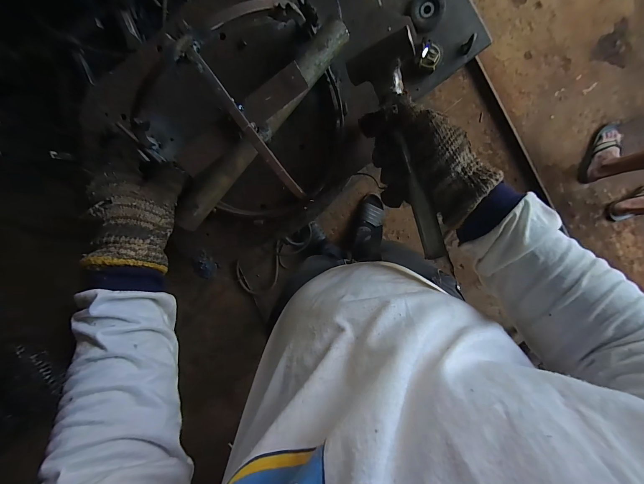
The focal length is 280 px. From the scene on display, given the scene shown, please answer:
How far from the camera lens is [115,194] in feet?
0.97

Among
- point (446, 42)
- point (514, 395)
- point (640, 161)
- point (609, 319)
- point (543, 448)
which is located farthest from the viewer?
point (640, 161)

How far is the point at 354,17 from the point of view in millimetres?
354

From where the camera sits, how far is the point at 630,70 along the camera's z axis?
1240mm

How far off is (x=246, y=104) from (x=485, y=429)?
1.025 ft

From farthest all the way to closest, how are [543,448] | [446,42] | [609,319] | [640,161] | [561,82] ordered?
[561,82] → [640,161] → [446,42] → [609,319] → [543,448]

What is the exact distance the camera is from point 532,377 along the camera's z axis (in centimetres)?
18.5

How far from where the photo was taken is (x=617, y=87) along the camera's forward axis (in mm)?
1227

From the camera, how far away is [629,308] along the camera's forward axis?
0.23m

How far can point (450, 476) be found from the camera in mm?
136

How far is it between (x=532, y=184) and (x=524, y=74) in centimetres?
45.0

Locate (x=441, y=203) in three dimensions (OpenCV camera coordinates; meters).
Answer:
(0.127, -0.041, 0.298)

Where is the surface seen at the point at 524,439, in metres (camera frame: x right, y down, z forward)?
(0.103, 0.100, 0.141)

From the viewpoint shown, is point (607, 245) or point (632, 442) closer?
point (632, 442)

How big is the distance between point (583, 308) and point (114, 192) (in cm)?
46.6

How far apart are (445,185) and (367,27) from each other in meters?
0.24

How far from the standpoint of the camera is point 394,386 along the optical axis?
17.0cm

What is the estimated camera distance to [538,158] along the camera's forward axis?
47.24 inches

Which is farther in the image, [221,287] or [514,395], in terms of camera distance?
[221,287]

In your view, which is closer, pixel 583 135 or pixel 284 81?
pixel 284 81

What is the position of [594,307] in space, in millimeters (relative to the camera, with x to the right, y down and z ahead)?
(234, 57, 239)

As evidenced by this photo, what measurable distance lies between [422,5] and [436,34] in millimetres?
68

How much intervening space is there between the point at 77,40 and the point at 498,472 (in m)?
0.61
